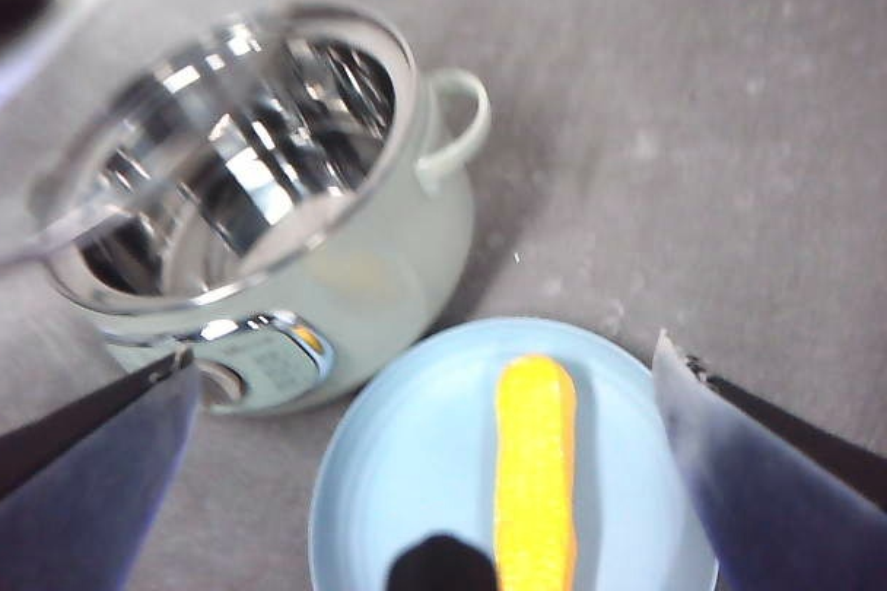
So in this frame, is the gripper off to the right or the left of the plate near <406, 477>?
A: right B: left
A: right
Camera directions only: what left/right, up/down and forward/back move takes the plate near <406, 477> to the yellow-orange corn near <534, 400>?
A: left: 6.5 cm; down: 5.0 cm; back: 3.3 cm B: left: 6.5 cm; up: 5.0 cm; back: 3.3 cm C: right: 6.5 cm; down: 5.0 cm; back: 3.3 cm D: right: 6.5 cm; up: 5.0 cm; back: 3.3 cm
D: right: 6.5 cm; up: 5.0 cm; back: 3.3 cm
